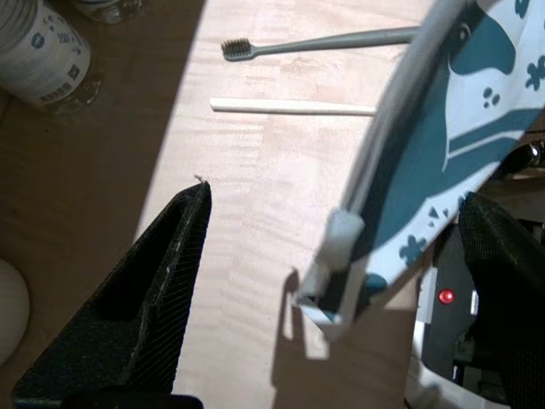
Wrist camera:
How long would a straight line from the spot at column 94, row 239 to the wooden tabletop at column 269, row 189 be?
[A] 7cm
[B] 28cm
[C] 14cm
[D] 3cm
C
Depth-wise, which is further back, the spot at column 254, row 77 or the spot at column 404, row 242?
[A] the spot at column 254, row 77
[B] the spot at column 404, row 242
A
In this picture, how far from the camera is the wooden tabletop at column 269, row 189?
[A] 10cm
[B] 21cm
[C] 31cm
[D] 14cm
C
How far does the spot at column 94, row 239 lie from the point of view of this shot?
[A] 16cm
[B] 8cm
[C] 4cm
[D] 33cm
D
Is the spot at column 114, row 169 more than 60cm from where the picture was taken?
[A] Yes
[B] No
B
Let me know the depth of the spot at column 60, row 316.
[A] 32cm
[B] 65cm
A
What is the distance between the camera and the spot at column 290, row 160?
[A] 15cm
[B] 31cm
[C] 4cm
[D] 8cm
B
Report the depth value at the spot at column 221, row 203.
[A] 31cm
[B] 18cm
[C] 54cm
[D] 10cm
A
